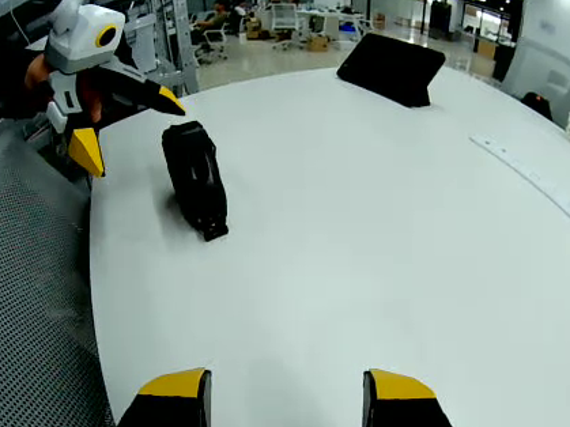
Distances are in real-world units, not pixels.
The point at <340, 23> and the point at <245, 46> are 59.8 inches apart.
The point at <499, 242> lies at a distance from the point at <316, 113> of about 12.7 inches.
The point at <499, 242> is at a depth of 9.5 inches.
